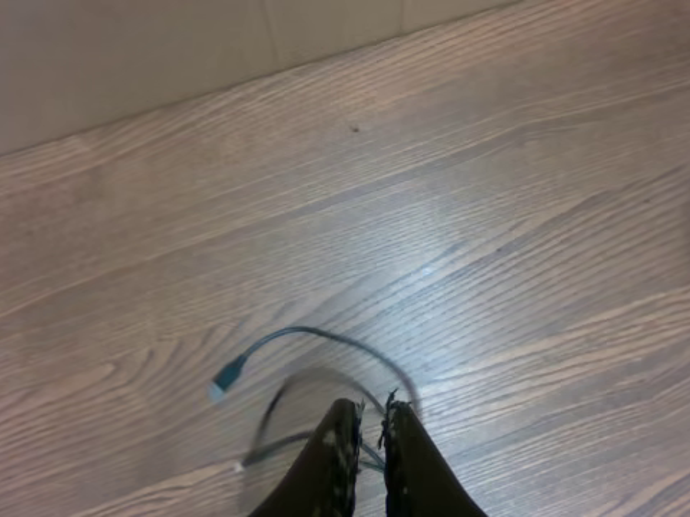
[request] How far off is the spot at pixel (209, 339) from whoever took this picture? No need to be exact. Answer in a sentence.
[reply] Measured from the camera, the spot at pixel (209, 339) is 47 cm away.
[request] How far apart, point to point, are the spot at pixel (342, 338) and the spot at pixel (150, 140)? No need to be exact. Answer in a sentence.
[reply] As the crow flies, the spot at pixel (342, 338) to the spot at pixel (150, 140) is 30 cm.
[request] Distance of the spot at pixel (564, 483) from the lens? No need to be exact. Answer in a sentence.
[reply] In camera coordinates, the spot at pixel (564, 483) has a depth of 43 cm.
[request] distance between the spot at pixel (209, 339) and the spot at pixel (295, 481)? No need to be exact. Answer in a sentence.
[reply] Measured in 3D, the distance from the spot at pixel (209, 339) to the spot at pixel (295, 481) is 43 cm.
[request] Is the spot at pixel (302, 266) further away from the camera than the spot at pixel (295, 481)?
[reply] Yep
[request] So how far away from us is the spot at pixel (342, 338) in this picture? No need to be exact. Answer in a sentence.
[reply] The spot at pixel (342, 338) is at a depth of 47 cm.
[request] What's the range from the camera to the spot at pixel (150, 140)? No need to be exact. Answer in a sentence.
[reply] The spot at pixel (150, 140) lies at roughly 53 cm from the camera.
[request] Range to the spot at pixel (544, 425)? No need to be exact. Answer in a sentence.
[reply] The scene depth at the spot at pixel (544, 425) is 44 cm.
